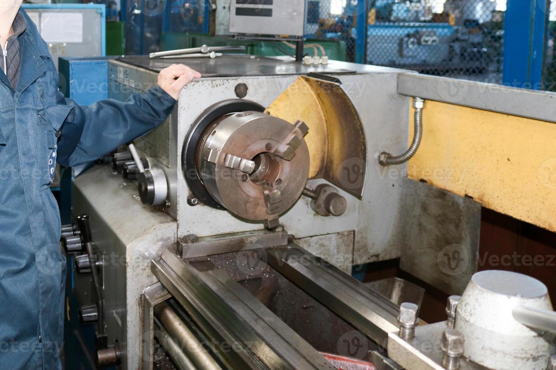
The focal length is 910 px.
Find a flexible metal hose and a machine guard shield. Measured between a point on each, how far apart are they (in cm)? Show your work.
Flexible metal hose: at (415, 143), depth ≈ 250.3 cm
Machine guard shield: at (328, 131), depth ≈ 245.9 cm
Difference in the image plane ≈ 24.4 cm
Depth difference = 250.3 − 245.9 = 4.4 cm
Total distance = √(difference in the image plane² + depth difference²) = √(24.4² + 4.4²) = 24.8 cm
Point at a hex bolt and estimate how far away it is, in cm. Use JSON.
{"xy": [408, 320], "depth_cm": 164.6}
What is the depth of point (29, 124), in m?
1.99
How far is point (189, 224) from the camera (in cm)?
230.3
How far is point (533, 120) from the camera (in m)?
2.21
